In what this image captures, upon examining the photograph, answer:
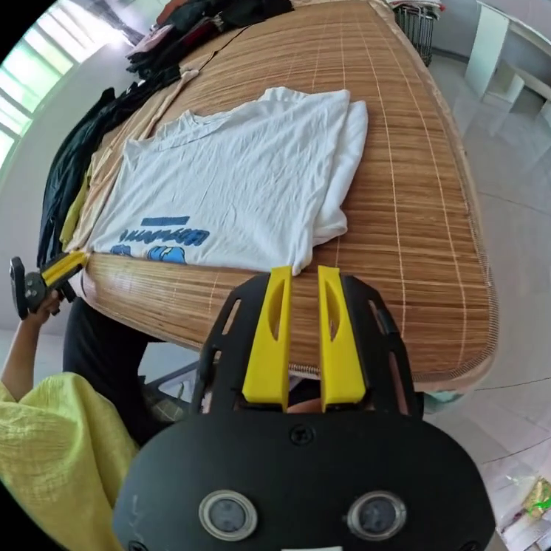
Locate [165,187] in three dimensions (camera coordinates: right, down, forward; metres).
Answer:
(-0.325, -0.250, 0.527)

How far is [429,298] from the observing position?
0.780 ft

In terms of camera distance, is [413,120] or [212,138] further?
[212,138]

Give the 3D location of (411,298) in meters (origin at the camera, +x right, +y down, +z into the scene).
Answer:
(0.191, 0.032, 0.247)

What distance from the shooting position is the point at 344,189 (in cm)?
32.4

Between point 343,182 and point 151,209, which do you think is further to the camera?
point 151,209

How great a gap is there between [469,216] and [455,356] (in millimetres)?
248

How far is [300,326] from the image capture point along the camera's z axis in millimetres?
279

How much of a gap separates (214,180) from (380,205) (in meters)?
0.375

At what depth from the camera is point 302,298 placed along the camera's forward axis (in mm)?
289

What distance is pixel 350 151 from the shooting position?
347 millimetres

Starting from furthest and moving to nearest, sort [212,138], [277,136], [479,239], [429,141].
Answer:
1. [212,138]
2. [277,136]
3. [429,141]
4. [479,239]

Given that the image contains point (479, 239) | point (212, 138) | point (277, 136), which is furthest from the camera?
point (212, 138)

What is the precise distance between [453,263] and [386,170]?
0.214m

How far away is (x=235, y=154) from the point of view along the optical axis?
18.04 inches

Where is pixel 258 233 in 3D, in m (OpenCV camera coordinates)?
(-0.031, -0.074, 0.358)

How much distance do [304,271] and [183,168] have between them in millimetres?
481

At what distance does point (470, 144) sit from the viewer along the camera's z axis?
0.828m

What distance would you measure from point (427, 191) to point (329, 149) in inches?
8.10

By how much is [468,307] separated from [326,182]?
0.314 metres

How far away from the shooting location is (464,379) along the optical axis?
0.191 m

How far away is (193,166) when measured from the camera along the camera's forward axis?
50.7 centimetres

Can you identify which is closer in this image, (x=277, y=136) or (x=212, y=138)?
(x=277, y=136)
